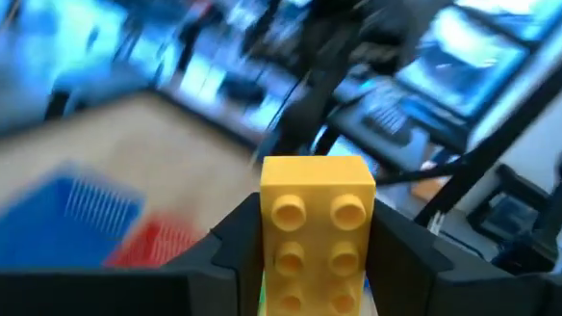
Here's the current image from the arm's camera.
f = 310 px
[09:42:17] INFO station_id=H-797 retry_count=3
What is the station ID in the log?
H-797
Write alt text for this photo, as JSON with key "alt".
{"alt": "A robot gripper holding a yellow toy brick, with a blurred workspace behind it"}
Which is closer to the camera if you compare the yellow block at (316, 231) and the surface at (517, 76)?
the yellow block at (316, 231)
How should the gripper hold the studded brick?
By its flat sides, gently but firmly
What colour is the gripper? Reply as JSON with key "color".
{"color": "black"}
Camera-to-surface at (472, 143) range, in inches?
113.4 in
